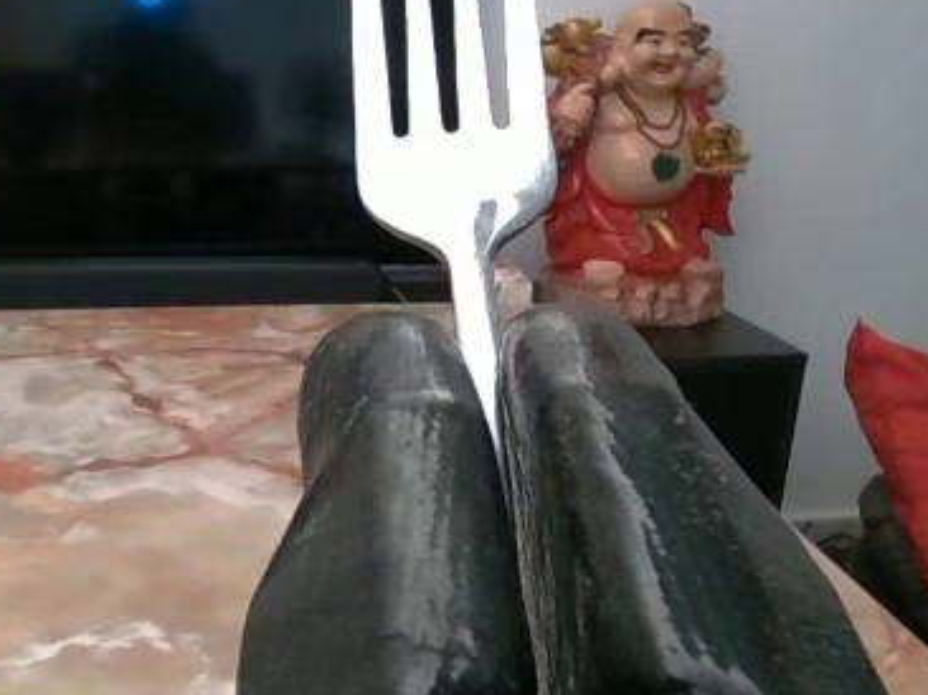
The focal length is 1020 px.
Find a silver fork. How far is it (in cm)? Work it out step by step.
Position in the image: (460, 188)
Edges: (359, 152), (548, 139)
Apparent size = √((548 − 359)² + (152 − 139)²) = 189 px
Real size ≈ 2.2 cm
Distance from the camera = focal length × real size / apparent size = 1020 × 2.2 / 189 = 11.9 cm
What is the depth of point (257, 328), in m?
0.870
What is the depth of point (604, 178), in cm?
145.7
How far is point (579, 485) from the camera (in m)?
0.067
